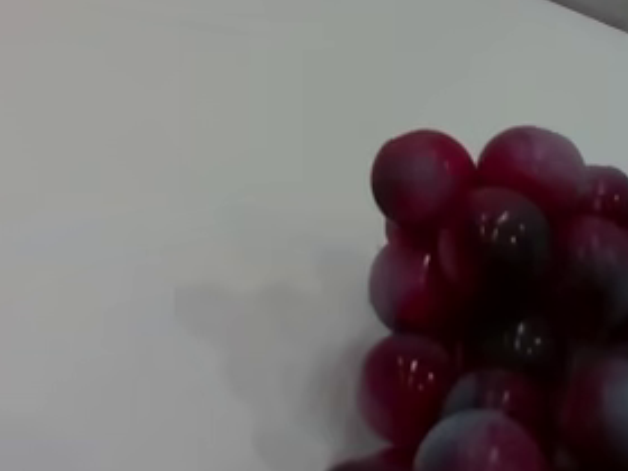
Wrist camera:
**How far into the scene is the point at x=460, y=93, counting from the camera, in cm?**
Estimated at 39 cm.

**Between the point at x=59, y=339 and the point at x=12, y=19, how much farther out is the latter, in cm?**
Depth difference is 9 cm.

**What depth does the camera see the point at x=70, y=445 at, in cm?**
The depth is 24 cm.

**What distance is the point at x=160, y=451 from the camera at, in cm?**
About 25 cm.

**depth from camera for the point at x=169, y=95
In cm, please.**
The camera is 34 cm from the point at x=169, y=95.

